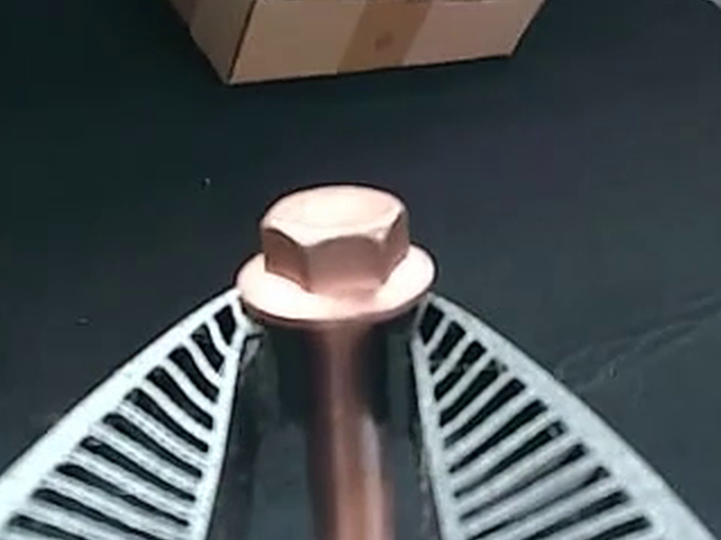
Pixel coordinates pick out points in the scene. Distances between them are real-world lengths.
Prompt: What is the distance between the point at (233, 509) and the point at (80, 477), measured point to point?
Response: Around 1.5 cm.

Prompt: Camera distance of the point at (333, 516)?
Response: It's 13.8 cm away.

Prompt: Which of the point at (233, 509) and the point at (353, 55) is at the front, depth-wise?
Response: The nearer one is the point at (233, 509).

Prompt: what is distance between the point at (683, 310) and the point at (333, 516)
Response: Around 49.5 cm, point to point.

Prompt: When you look at this photo, can you tell me which of the two, the point at (502, 276) or the point at (349, 482), is positioned farther away from the camera that took it?
Response: My answer is the point at (502, 276).

